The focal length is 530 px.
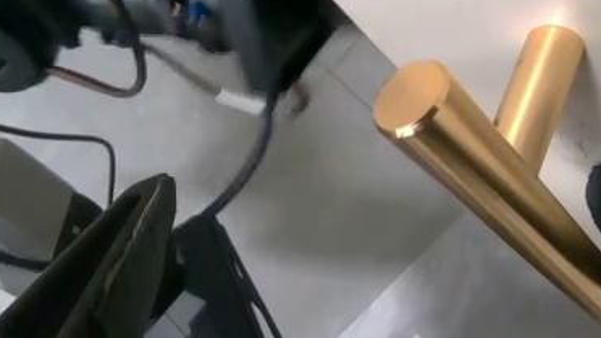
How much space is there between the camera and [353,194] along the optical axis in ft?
2.602

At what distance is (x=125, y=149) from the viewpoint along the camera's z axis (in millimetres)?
684

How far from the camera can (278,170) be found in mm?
737

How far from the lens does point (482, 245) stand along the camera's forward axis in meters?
0.872

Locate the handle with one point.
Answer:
[506, 188]

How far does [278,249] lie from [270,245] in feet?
0.061

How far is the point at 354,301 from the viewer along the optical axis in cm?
95.3

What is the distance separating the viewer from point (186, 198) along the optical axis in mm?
742

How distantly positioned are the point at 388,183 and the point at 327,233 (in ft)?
0.414

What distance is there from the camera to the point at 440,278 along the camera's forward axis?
0.906m

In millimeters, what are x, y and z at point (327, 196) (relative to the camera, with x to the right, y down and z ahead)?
(40, 41, 782)

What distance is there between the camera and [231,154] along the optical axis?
2.321 feet

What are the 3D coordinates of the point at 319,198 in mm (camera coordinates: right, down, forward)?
(29, 44, 782)

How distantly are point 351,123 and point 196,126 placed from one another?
20.1 cm

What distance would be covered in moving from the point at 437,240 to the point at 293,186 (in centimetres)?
29.9
